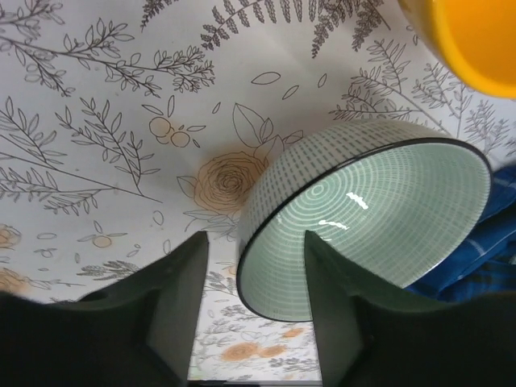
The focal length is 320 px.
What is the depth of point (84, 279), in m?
0.186
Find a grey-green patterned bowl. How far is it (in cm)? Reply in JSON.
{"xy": [393, 193], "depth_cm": 15.8}
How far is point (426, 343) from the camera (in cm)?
4.5
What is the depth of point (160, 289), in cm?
7.9
